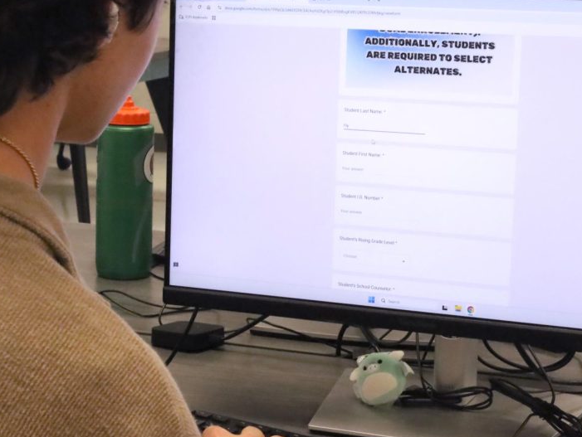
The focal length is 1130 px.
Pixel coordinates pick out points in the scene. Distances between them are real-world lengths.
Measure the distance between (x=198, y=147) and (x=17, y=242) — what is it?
22.3 inches

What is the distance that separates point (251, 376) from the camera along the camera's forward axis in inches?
52.5

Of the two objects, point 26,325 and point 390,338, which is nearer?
point 26,325

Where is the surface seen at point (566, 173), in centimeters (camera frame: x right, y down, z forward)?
(27, -4, 113)

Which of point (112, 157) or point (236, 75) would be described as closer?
point (236, 75)

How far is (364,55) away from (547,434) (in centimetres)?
43

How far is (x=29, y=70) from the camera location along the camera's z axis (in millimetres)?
744

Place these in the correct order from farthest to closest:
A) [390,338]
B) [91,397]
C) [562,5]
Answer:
[390,338] → [562,5] → [91,397]

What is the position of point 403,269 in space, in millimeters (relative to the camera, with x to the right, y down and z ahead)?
(118, 54, 1193)

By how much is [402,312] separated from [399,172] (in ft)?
0.48

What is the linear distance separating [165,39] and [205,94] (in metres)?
3.04

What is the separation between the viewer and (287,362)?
1389 millimetres

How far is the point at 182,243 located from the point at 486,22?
0.41 metres

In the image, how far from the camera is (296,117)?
1199 mm

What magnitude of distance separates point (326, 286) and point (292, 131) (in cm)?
17

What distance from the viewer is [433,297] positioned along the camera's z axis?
1187mm

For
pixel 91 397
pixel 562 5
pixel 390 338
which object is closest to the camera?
pixel 91 397

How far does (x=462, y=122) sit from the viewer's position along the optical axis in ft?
3.77

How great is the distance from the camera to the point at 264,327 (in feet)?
4.95

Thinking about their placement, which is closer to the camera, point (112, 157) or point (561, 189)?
point (561, 189)

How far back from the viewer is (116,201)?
5.36 feet

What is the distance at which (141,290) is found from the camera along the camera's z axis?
164 cm

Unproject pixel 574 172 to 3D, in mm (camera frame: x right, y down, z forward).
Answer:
(281, -45, 1126)
